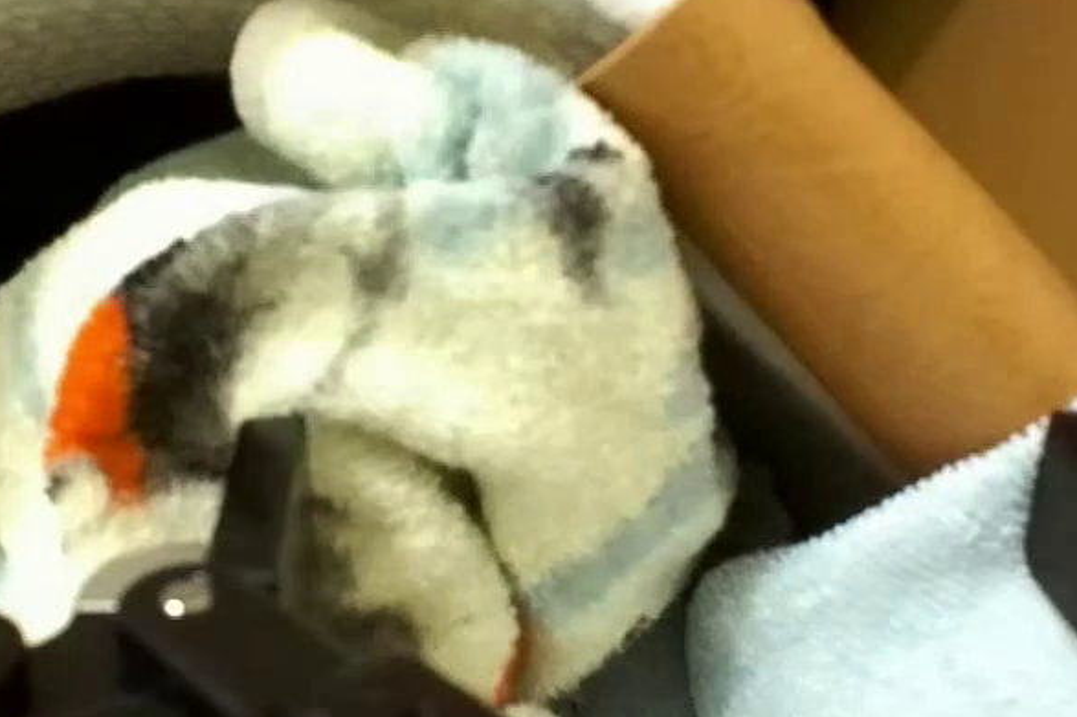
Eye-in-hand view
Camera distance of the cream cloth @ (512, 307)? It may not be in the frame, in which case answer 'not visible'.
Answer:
Estimated at 15.3 centimeters.
